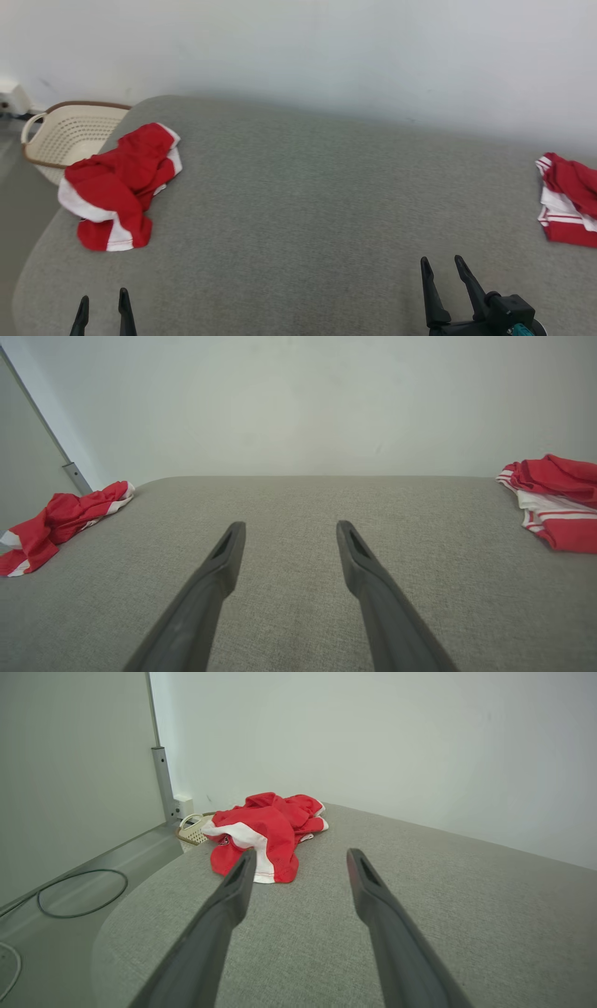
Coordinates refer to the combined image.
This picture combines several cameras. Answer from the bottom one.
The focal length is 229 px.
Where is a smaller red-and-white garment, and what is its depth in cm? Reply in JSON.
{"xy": [261, 830], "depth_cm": 30.5}
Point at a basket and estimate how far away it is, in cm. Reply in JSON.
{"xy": [194, 828], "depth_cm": 84.7}
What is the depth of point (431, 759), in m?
0.573
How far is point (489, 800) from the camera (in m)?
0.555
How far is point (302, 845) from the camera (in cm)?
35.7
